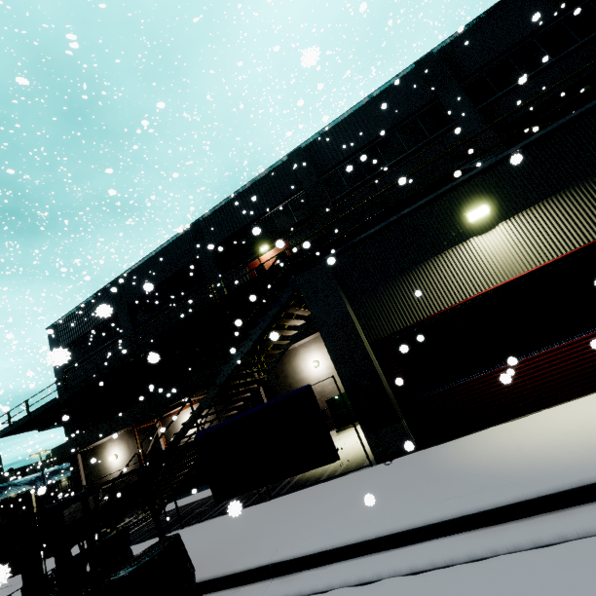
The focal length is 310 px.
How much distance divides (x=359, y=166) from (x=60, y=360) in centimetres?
1699

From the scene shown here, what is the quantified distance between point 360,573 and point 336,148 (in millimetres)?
18148

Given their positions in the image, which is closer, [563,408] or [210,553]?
[563,408]

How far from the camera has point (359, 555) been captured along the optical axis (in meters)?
3.99

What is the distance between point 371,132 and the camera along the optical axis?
16762 millimetres

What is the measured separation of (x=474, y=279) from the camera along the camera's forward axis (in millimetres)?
6878

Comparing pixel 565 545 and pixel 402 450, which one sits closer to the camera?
pixel 565 545

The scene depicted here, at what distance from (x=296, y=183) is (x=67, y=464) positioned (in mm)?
77671

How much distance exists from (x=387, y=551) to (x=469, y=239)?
6.17 m

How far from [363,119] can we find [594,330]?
1535 cm

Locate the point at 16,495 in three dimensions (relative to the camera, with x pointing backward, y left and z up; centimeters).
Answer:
(-4634, 4136, -2892)

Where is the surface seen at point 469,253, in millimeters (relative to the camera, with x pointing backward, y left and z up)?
(-6980, -3890, 1009)

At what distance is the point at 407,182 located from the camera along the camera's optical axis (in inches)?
617

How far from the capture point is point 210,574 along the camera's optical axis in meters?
4.87

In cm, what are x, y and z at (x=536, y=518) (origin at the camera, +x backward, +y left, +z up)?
(-327, -254, -235)

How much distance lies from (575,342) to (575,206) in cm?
276

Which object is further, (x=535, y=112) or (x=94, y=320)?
(x=94, y=320)

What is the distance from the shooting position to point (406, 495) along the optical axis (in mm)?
4669

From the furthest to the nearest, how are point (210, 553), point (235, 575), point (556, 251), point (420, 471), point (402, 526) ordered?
1. point (556, 251)
2. point (210, 553)
3. point (420, 471)
4. point (235, 575)
5. point (402, 526)

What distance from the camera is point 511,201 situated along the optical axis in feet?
22.2

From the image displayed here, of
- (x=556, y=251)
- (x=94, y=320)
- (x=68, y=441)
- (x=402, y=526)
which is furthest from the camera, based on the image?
(x=94, y=320)

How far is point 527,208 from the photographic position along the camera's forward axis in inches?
261

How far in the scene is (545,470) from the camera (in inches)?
146
